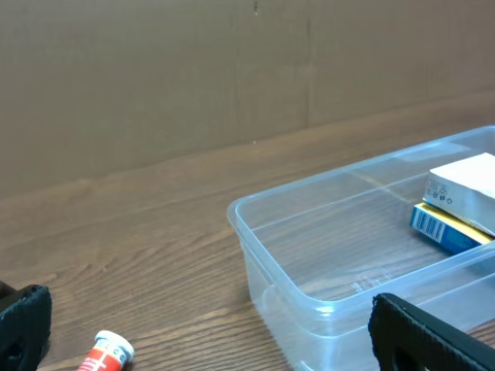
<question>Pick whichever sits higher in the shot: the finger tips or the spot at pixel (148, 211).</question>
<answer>the spot at pixel (148, 211)</answer>
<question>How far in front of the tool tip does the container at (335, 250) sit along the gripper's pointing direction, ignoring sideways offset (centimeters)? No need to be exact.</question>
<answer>22cm</answer>
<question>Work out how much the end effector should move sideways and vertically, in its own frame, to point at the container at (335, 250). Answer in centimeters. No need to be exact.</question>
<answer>right 13cm, then down 15cm</answer>
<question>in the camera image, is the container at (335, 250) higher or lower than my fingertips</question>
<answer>higher</answer>
